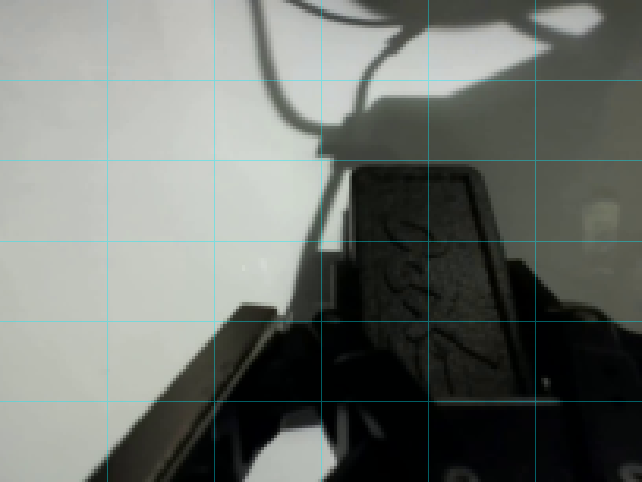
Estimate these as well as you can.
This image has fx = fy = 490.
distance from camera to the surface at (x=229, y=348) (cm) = 11
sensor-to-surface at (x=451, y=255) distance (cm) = 15
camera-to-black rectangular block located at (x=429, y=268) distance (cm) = 15
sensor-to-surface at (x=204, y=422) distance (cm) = 9
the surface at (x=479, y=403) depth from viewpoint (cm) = 10
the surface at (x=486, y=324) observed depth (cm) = 13
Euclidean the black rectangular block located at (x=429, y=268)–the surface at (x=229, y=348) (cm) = 7
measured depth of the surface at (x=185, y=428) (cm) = 9
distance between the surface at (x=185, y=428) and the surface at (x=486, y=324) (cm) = 9
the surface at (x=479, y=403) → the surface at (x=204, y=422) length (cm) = 5
